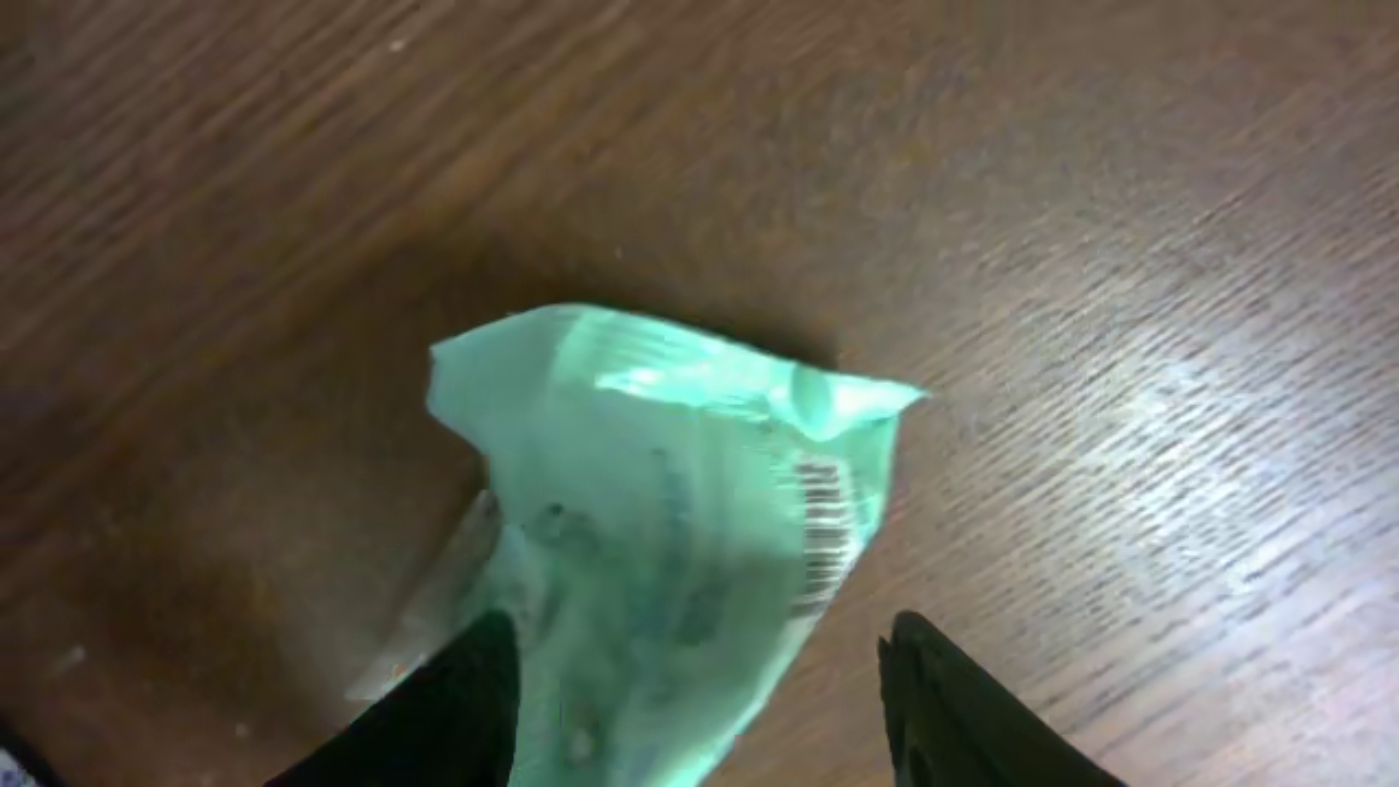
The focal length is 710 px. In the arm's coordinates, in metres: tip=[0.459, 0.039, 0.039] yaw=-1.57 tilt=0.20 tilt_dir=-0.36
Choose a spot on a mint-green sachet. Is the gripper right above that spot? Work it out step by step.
Mint-green sachet: at (687, 451)
Where the gripper would land: (681, 560)
Offset right in the picture ~ 0.001 m
Offset up in the picture ~ 0.018 m
Picture right, in the arm's axes = (cos(yaw), sin(yaw)) = (cos(-1.57), sin(-1.57)) = (0.001, -1.000)
Picture up, in the arm's axes = (-sin(yaw), cos(yaw)) = (1.000, 0.001)
Move = offset right * picture right + offset up * picture up = 0.001 * (0.001, -1.000) + 0.018 * (1.000, 0.001) = (0.018, -0.001) m
New position = tip + move = (0.459, 0.039) + (0.018, -0.001) = (0.477, 0.038) m
Distance to move = sqrt(0.018**2 + (-0.001)**2) = 0.018 m
Lined up (within 0.02 m)? 0.018 < 0.02, so yes
